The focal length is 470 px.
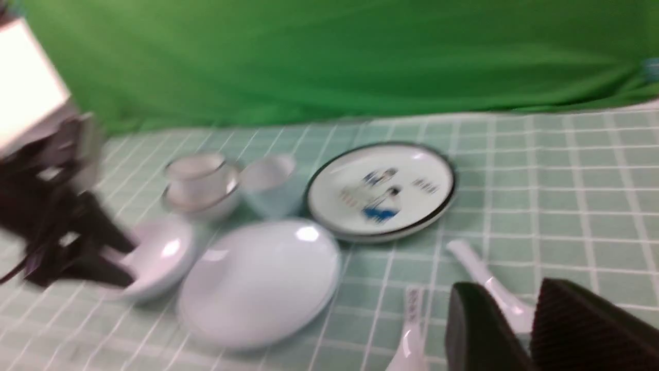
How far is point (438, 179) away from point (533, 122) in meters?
0.179

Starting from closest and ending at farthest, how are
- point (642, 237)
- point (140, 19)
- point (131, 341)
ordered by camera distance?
point (642, 237)
point (131, 341)
point (140, 19)

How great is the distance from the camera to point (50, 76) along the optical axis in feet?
3.185

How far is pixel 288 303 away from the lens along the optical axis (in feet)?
1.554

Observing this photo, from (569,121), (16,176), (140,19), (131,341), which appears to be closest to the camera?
(16,176)

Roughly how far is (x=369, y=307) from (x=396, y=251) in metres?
0.079

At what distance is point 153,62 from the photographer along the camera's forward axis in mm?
820

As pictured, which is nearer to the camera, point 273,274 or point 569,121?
point 273,274

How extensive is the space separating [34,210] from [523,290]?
17.19 inches

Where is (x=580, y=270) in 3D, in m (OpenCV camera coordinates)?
(0.229, 0.072, 0.444)

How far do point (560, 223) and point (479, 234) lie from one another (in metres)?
0.083

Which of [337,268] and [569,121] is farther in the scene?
[569,121]

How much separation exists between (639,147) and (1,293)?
0.825m

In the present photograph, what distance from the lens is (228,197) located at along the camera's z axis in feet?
1.920

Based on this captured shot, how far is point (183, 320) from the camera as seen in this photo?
482 mm

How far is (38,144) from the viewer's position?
409 millimetres

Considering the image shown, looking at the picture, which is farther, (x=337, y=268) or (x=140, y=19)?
(x=140, y=19)

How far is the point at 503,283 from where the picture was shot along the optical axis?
45.3 cm

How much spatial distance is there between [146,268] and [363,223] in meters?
0.276

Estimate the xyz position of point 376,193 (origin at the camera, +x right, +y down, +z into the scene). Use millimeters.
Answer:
(48, -1, 593)

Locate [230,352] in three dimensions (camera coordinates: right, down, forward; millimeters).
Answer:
(-106, 156, 461)

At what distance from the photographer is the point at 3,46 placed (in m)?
0.888

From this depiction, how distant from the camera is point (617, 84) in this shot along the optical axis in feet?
2.071
